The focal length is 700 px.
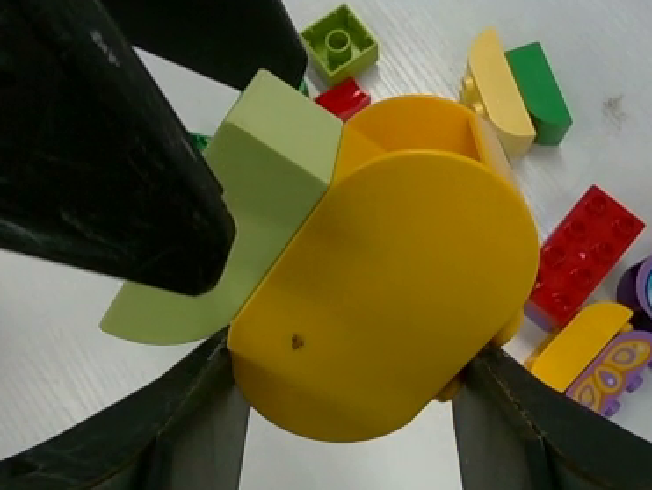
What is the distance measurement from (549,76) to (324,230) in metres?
0.271

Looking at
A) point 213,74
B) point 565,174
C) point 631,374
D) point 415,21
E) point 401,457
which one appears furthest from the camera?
point 415,21

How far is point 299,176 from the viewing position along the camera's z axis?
107mm

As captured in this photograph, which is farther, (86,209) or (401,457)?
(401,457)

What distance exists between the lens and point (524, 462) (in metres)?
0.081

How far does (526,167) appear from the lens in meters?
0.367

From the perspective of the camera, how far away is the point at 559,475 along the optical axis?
0.071 m

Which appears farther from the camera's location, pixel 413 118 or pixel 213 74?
pixel 213 74

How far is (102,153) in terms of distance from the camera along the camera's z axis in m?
0.079

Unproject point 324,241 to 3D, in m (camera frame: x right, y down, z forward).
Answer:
(0.000, -0.001, 0.112)

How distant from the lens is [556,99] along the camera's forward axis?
1.119 ft

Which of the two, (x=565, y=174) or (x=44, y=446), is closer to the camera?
(x=44, y=446)

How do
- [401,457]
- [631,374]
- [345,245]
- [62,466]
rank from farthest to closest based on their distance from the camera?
[401,457], [631,374], [345,245], [62,466]

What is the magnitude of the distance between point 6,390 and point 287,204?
317 millimetres

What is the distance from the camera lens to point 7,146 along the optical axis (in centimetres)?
7.9

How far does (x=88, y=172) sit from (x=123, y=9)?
7.7cm

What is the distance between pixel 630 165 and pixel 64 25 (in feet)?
1.136

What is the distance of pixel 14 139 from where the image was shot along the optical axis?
0.257 ft

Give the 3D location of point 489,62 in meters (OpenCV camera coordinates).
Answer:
(0.083, -0.093, 0.349)

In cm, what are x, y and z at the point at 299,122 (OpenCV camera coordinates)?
(-0.4, -2.0, 11.5)

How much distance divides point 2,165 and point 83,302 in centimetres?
31.1

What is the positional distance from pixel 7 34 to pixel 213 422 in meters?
0.066

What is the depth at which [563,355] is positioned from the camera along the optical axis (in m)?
0.315
